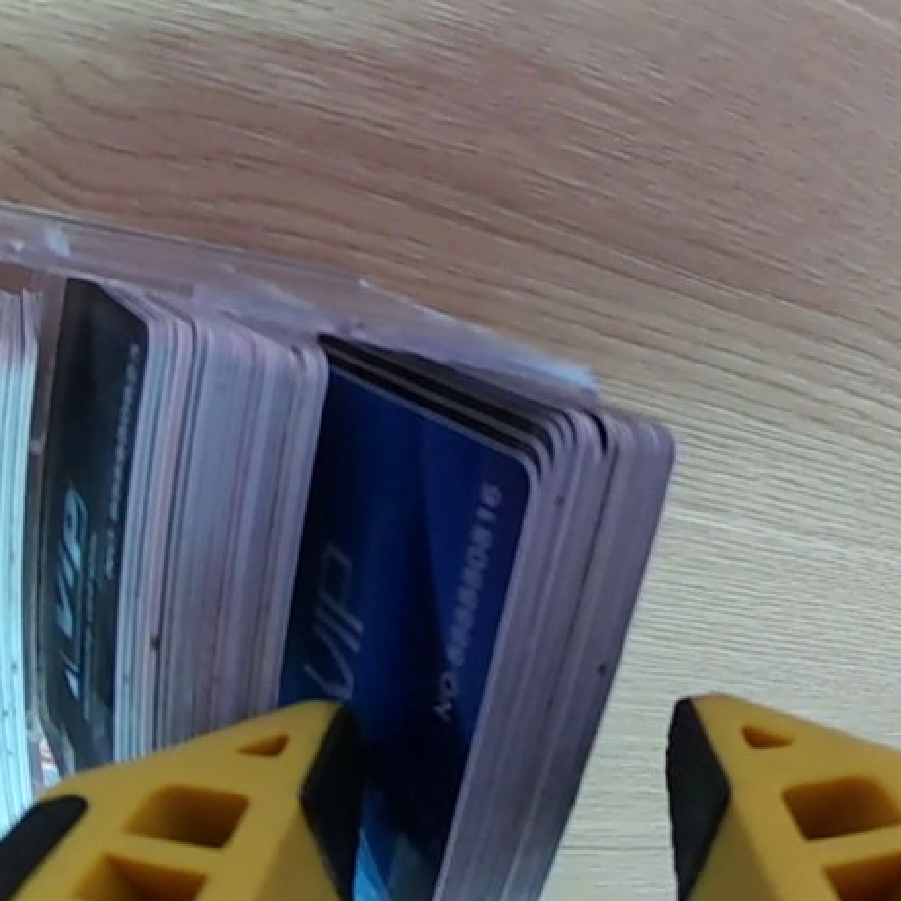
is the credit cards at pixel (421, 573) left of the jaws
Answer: Yes.
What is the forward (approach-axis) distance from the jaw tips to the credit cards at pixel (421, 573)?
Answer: 0.6 cm.
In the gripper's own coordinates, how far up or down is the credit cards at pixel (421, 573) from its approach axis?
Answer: Up: 2.3 cm.
